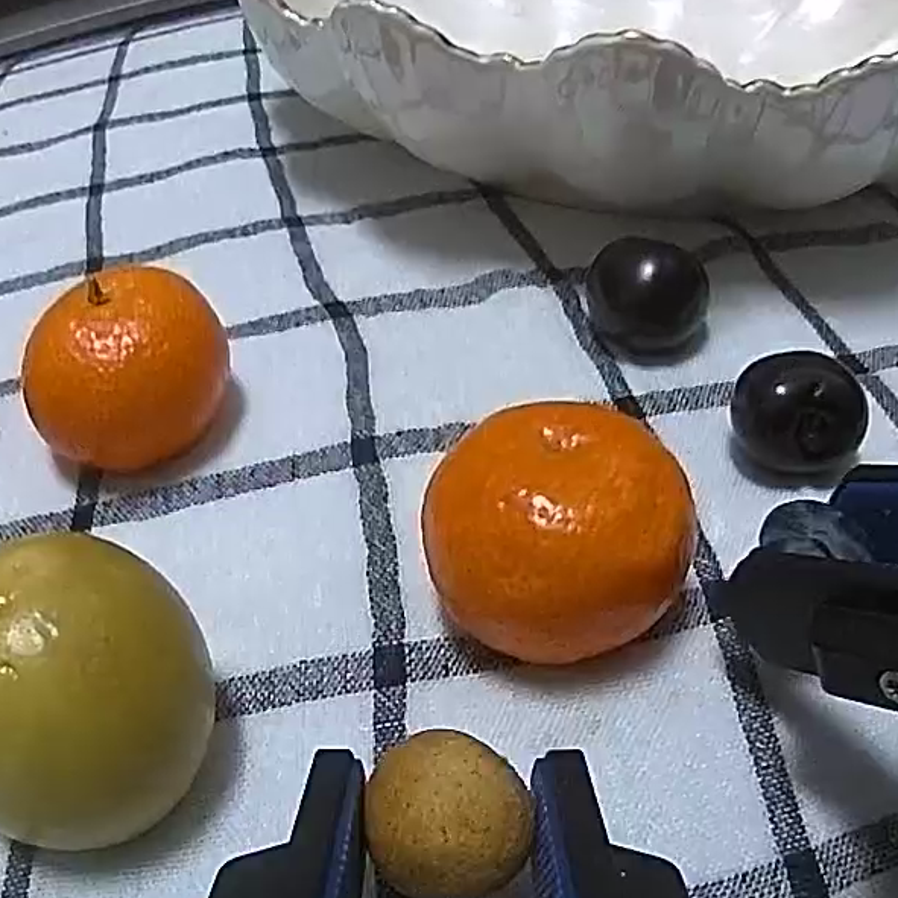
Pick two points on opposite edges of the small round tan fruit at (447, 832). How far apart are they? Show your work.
Actual size ≈ 2.1 cm
Endpoints: (447, 730), (447, 897)
Size in pixels = 897 − 730 = 167 px
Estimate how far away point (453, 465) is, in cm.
14.9
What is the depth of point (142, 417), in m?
0.180
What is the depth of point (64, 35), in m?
0.661
